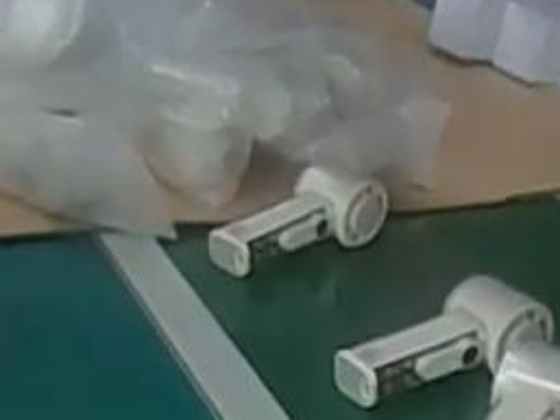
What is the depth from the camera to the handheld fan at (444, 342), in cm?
91.0
